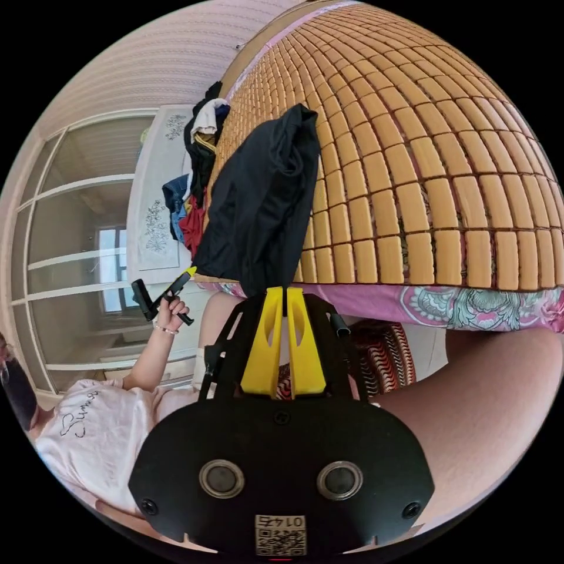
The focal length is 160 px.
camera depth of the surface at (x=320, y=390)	0.057 meters
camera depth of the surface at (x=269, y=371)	0.065 meters
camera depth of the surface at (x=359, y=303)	0.158 meters
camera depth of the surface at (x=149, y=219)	0.874 meters
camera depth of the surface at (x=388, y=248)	0.112 meters
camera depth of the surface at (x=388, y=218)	0.107 meters
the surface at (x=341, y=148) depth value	0.123 meters
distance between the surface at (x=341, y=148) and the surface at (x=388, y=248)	0.112 meters
